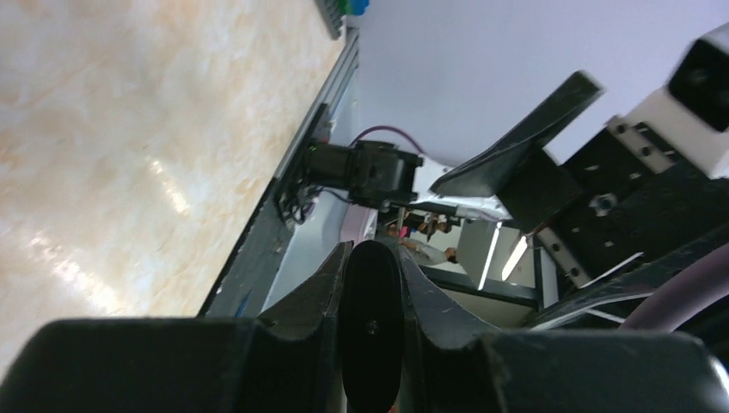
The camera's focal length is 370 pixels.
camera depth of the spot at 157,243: 253 millimeters
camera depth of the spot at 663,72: 624 millimeters
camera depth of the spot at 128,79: 201 millimeters
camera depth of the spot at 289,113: 446 millimeters
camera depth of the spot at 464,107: 764 millimeters
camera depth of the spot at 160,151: 238 millimeters
